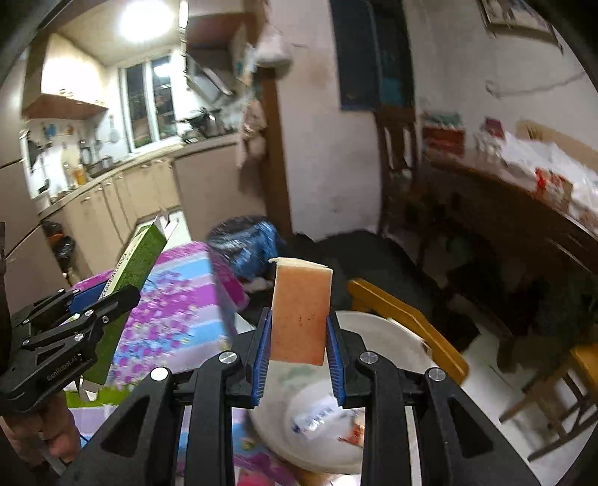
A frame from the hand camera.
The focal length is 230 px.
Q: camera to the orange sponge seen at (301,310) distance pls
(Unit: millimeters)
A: It's about 110 mm away.
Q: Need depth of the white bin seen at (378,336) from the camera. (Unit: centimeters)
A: About 32.5 cm from the camera.
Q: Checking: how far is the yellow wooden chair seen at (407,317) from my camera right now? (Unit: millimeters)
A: It's 341 mm away.
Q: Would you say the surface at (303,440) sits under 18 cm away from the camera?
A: no
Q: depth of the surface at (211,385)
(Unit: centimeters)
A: 6.3 cm.
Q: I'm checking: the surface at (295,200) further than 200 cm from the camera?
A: no
